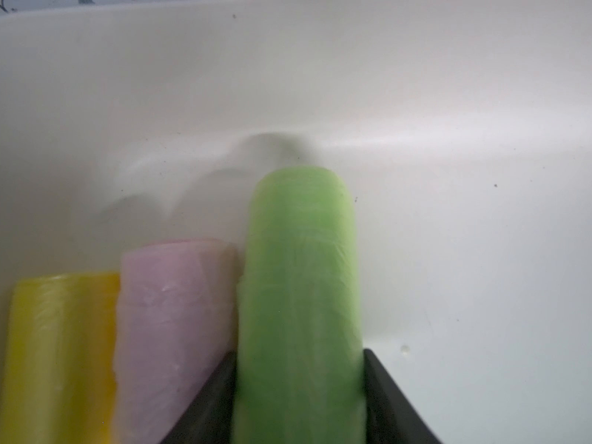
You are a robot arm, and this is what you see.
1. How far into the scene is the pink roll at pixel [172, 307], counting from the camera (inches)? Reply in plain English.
Along the camera's viewing axis, the pink roll at pixel [172, 307] is 3.6 in out.
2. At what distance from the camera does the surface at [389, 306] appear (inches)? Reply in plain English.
The camera sees the surface at [389, 306] at a depth of 5.1 in.
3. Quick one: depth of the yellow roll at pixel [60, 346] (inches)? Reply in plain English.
In camera coordinates, the yellow roll at pixel [60, 346] has a depth of 3.6 in.
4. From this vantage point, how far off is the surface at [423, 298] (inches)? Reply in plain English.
The surface at [423, 298] has a depth from the camera of 5.1 in.
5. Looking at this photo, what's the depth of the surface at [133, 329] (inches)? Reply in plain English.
In camera coordinates, the surface at [133, 329] has a depth of 3.5 in.
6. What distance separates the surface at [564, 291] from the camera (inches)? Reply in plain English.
The surface at [564, 291] lies at roughly 5.2 in from the camera.
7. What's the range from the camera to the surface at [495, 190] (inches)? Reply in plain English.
Looking through the camera, the surface at [495, 190] is about 5.4 in away.
